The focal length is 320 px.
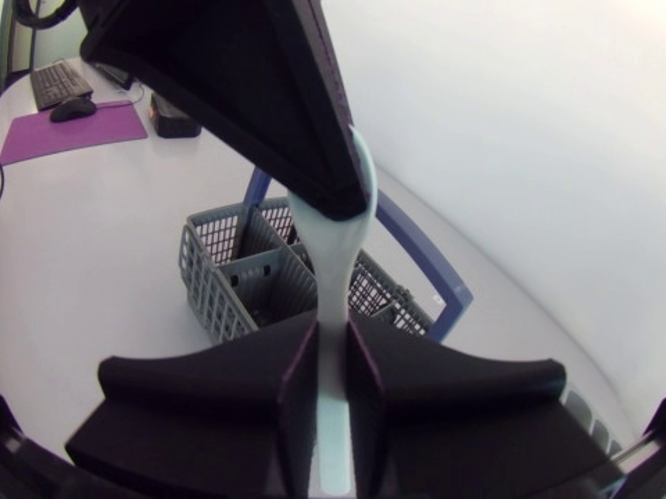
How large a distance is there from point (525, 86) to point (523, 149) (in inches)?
5.59

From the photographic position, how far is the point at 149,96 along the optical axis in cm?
70.2

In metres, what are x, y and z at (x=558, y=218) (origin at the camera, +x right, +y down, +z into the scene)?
(0.486, -0.061, 0.554)

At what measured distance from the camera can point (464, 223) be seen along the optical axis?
2.358 feet

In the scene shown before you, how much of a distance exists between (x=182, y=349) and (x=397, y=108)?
0.742m

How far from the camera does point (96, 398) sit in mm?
209

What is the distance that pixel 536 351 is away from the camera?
0.486 m

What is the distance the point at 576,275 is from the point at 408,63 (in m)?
0.661

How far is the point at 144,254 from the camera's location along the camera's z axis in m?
0.355

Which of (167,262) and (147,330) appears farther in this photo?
(167,262)

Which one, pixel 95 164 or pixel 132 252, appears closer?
pixel 132 252

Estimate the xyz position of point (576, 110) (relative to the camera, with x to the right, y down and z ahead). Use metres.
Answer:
(0.505, -0.281, 0.460)

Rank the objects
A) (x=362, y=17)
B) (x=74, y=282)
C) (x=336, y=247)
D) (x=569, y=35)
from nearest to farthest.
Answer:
(x=336, y=247) → (x=74, y=282) → (x=569, y=35) → (x=362, y=17)

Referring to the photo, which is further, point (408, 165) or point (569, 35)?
point (408, 165)

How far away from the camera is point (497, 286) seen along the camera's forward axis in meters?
0.605

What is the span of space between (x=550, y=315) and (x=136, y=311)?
2.595 ft

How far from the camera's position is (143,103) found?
655mm

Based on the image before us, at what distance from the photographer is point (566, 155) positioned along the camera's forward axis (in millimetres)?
507

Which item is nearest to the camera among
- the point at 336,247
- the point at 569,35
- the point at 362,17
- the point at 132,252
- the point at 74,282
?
the point at 336,247

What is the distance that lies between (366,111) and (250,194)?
64.3 centimetres

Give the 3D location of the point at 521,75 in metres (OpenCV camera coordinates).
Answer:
(0.410, -0.374, 0.521)

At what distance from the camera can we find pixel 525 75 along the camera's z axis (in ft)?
1.687

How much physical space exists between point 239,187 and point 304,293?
327mm
